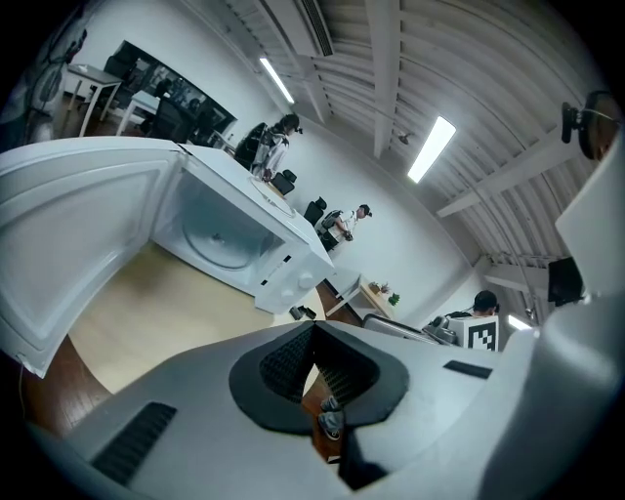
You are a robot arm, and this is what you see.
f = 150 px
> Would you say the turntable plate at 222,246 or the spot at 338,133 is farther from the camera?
spot at 338,133
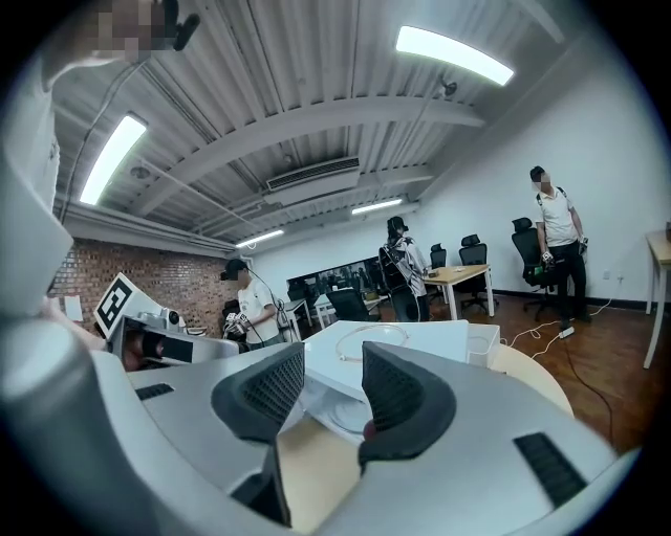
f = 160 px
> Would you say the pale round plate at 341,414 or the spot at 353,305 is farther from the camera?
spot at 353,305
